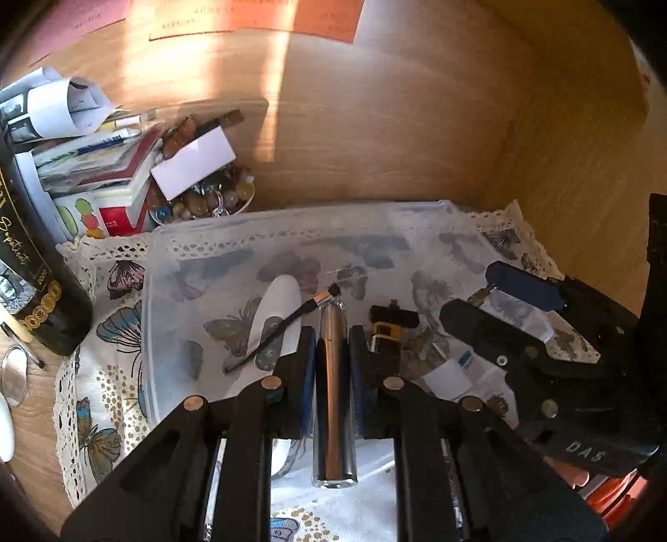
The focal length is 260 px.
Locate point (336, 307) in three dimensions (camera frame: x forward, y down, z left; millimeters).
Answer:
(133, 20, -1)

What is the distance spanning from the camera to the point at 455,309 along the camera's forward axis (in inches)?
4.19

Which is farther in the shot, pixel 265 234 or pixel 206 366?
pixel 265 234

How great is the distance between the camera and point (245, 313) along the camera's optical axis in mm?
187

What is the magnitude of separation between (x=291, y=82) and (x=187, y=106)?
0.108 meters

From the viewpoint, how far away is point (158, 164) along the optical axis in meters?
0.159

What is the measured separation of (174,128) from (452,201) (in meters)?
0.434

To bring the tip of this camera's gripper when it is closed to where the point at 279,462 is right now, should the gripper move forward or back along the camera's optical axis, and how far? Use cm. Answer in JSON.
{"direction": "back", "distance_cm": 2.8}

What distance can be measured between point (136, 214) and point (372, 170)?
11.11 inches

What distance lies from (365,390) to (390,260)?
0.197 metres

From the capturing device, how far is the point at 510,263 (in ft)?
1.039

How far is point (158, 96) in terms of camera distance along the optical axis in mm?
164

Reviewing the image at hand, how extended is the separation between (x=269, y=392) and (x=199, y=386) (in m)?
0.103

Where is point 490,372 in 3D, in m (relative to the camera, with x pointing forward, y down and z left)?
(0.190, 0.095, -0.144)

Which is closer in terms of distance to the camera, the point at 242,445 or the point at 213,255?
the point at 242,445

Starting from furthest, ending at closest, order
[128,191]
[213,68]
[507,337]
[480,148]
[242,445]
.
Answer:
[480,148] → [213,68] → [128,191] → [507,337] → [242,445]

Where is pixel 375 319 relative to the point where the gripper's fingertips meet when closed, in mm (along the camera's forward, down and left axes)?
(68, 4, -33)

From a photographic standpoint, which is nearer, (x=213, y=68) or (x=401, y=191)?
(x=213, y=68)

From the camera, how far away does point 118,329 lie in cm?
13.8

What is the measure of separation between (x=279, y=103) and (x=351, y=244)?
0.556ft

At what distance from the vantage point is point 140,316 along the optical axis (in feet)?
0.500

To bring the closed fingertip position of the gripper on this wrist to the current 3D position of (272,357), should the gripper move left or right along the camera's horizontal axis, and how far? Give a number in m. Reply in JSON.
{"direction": "left", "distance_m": 0.037}

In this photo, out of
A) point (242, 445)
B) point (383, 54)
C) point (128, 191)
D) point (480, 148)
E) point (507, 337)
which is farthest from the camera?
point (480, 148)

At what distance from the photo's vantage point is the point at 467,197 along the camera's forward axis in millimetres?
416

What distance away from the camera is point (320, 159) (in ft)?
0.950

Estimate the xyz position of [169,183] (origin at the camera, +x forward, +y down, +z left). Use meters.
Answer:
(0.172, -0.071, 0.136)

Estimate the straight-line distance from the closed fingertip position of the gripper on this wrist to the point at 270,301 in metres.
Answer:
0.066
